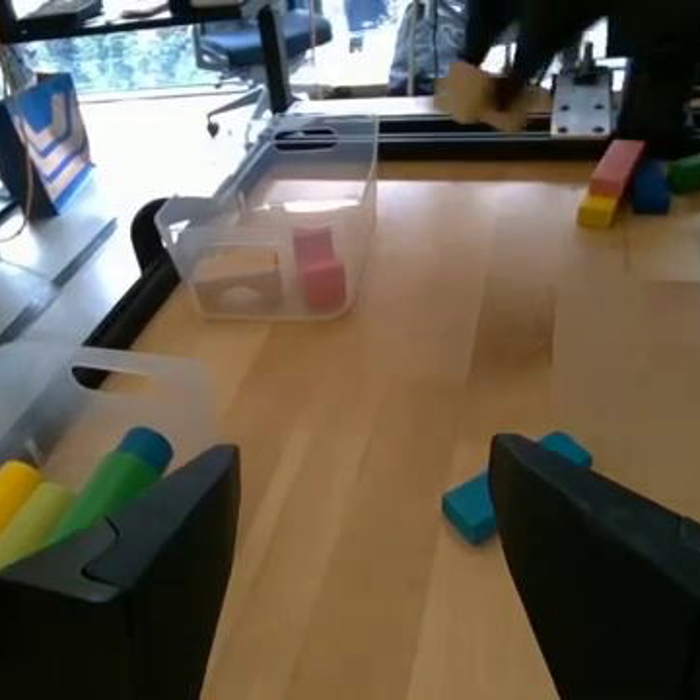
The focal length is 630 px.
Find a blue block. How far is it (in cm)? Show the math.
Position in the image: (465, 502)
Opposite edges: (461, 487), (488, 536)
Span in pixels = sqrt((488 - 461)^2 + (536 - 487)^2) = 56 px
Actual span ≈ 2.6 cm
Distance = focal length * actual span / span in pixels = 630 * 2.6 / 56 = 29.2 cm
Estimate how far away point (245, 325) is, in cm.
46.3
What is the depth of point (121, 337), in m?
0.459
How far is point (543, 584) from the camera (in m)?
0.085
